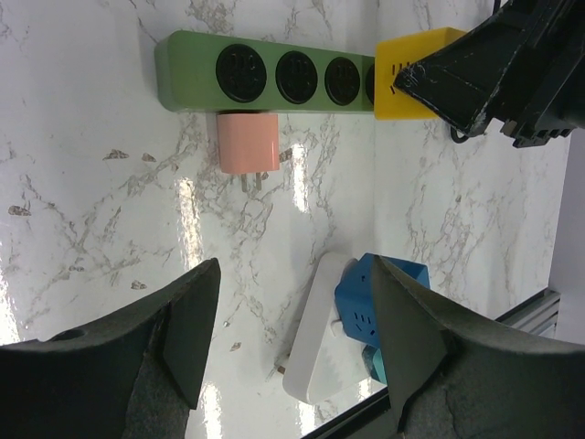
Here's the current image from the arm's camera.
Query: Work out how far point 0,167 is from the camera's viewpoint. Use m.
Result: 0.199
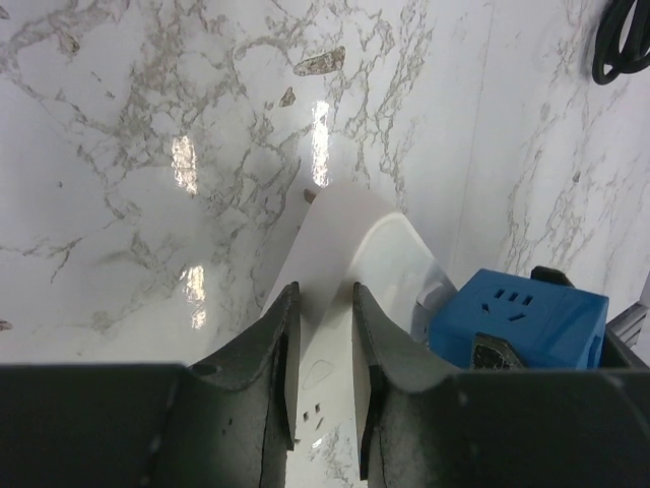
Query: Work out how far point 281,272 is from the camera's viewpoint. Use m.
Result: 0.158
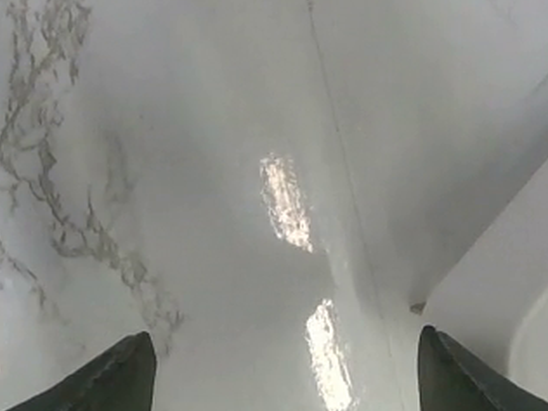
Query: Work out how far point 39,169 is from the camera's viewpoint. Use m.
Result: 0.161
